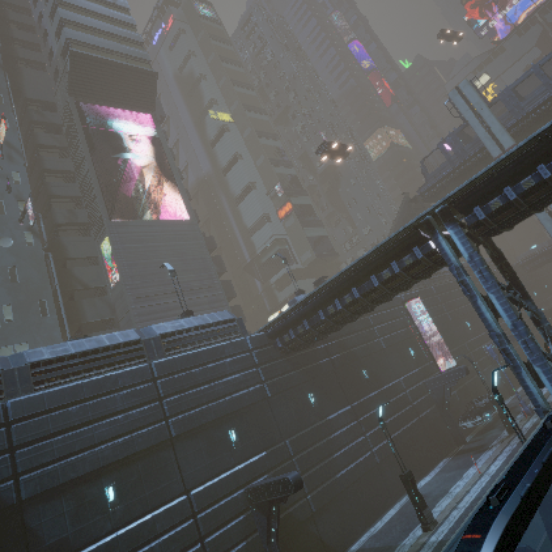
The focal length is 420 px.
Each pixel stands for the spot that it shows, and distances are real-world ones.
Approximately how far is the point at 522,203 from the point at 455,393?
943 inches

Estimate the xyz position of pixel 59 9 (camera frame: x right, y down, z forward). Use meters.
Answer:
(-22.23, -27.47, 41.03)

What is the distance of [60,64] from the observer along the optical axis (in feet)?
136

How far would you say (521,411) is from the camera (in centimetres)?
3118

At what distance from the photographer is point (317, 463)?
24219 millimetres

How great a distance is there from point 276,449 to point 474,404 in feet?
66.0

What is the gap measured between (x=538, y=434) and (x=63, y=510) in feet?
54.7

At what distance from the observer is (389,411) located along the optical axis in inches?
1160

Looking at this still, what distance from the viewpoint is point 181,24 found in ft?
248

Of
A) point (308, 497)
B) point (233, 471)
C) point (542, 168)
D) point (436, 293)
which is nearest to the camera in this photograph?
point (542, 168)

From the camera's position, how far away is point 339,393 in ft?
91.4

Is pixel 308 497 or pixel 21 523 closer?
pixel 21 523

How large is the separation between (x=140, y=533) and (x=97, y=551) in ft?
5.34

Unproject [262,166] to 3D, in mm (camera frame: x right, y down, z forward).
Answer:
(-2140, -17966, 66550)

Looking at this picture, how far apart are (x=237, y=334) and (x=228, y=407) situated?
15.2 ft

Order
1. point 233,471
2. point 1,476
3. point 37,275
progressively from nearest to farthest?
point 1,476
point 233,471
point 37,275

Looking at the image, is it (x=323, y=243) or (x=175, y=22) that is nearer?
(x=323, y=243)

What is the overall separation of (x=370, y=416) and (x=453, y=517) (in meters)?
8.16

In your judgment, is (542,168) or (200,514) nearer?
(542,168)

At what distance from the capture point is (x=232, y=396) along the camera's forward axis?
22924 mm

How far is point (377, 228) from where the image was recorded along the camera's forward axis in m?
72.3

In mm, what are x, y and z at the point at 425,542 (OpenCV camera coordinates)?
(6634, 11561, 19570)

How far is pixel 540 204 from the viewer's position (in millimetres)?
15725
